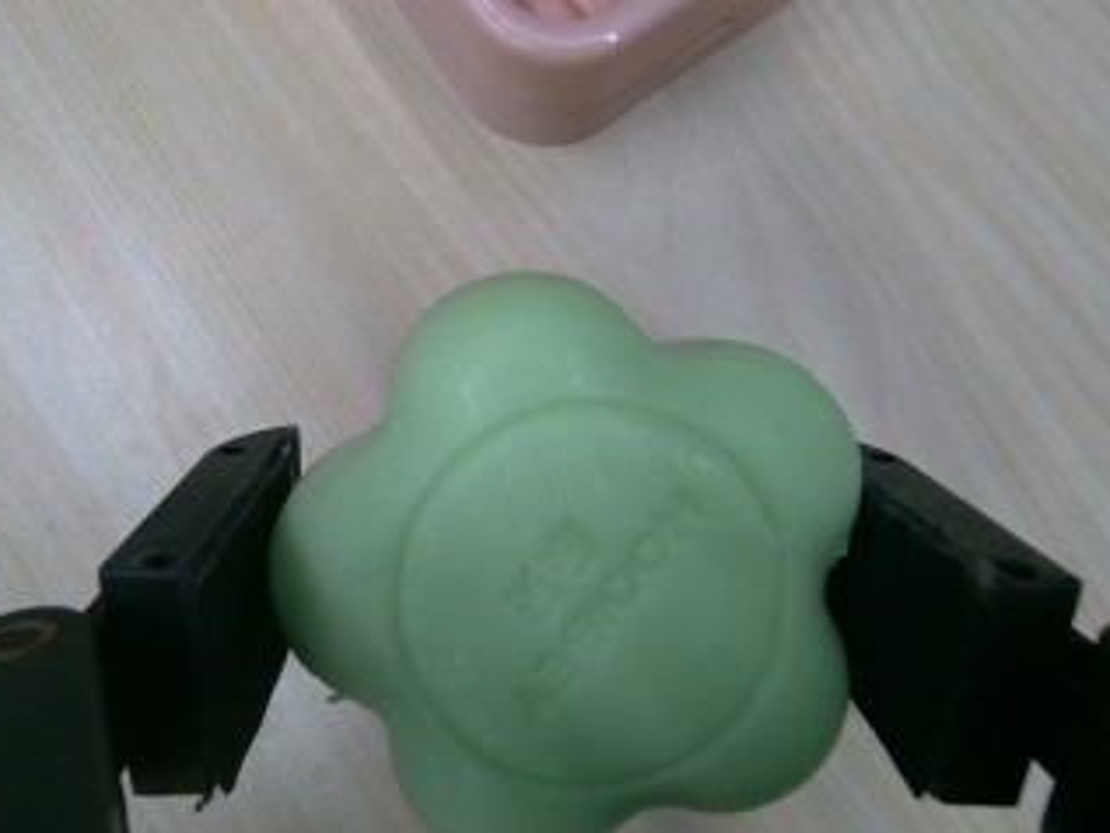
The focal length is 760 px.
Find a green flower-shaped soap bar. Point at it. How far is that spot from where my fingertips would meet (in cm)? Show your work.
Where the fingertips would meet: at (528, 463), depth ~ 11.2 cm
Green flower-shaped soap bar: at (558, 547), depth ~ 7.0 cm
Ahead = object depth - fingertip depth = 7.0 - 11.2 = -4.2 cm
Right of the fingertips ~ -0.1 cm
Down from the fingertips ~ 0.5 cm
Distance = sqrt(ahead**2 + right**2 + down**2) = sqrt((-4.2)**2 + (-0.1)**2 + 0.5**2) = 4.2 cm
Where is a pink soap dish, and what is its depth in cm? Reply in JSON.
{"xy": [555, 61], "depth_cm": 13.0}
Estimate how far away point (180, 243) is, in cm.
16.2
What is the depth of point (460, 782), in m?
0.07
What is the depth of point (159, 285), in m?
0.16
